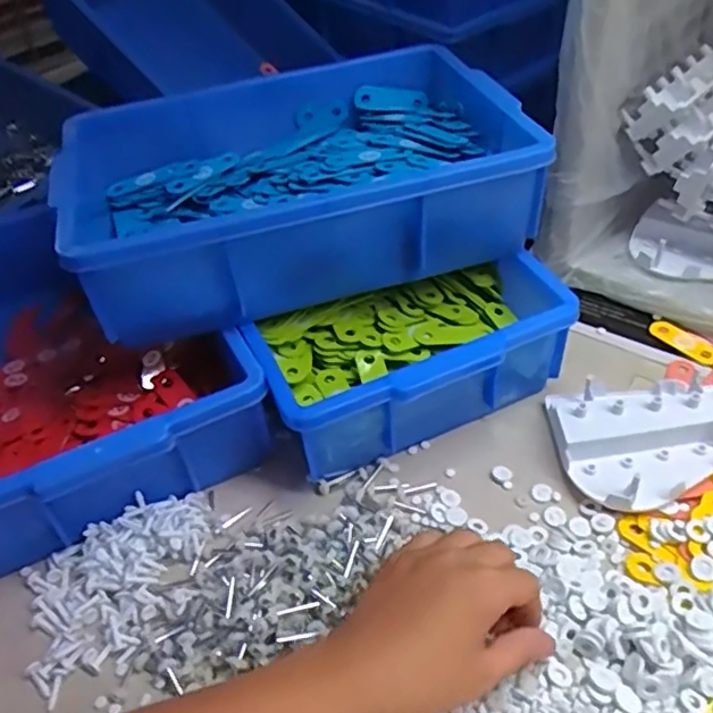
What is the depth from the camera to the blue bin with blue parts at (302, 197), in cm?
58.0
